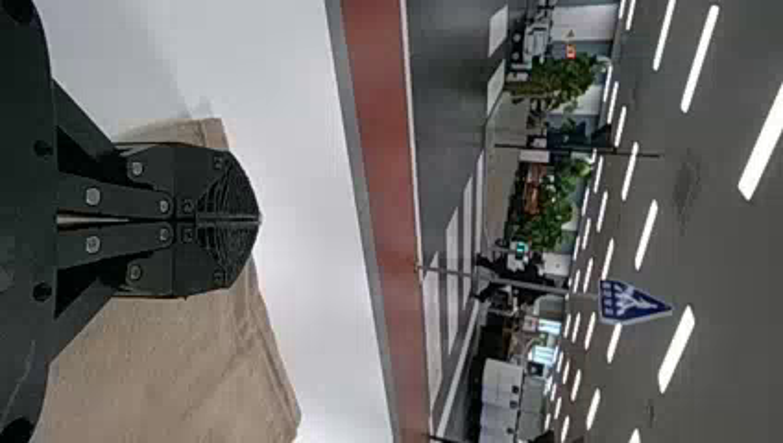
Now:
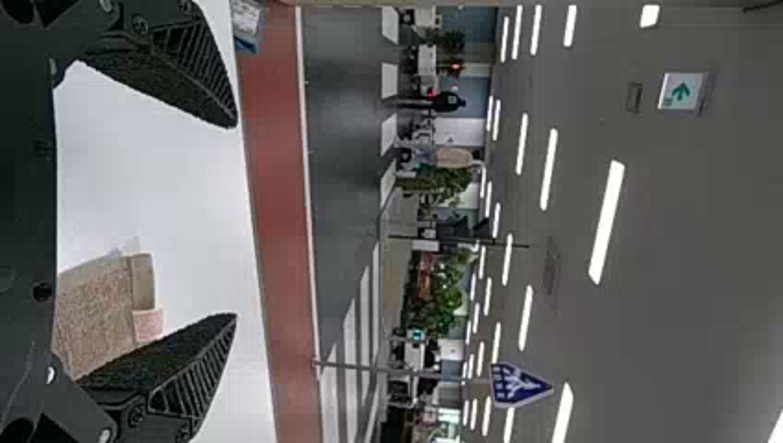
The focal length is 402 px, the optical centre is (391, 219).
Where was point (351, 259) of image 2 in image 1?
[455, 169]
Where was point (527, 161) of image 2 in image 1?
[668, 54]
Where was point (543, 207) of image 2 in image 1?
[685, 109]
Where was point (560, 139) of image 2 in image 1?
[721, 18]
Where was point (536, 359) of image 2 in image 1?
[651, 279]
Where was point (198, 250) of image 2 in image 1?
[280, 126]
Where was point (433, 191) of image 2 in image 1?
[546, 95]
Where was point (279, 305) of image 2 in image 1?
[383, 211]
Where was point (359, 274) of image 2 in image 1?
[462, 185]
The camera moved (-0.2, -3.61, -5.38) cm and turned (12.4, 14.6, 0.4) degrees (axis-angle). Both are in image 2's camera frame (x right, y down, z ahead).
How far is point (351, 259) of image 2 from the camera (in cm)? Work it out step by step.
In image 1: (455, 169)
Lens distortion: small
Corrected for the turn = (455, 169) rotated by (-12.4, -14.6, -0.4) degrees = (351, 257)
Disparity in y = 257 − 259 = -2 px, too small to triangulate
Depth ≈ 490.9 cm
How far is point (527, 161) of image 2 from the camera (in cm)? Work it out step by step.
In image 1: (668, 54)
Lens distortion: small
Corrected for the turn = (668, 54) rotated by (-12.4, -14.6, -0.4) degrees = (526, 161)
Disparity in x = 526 − 527 = -1 px, too small to triangulate
Depth ≈ 791.8 cm
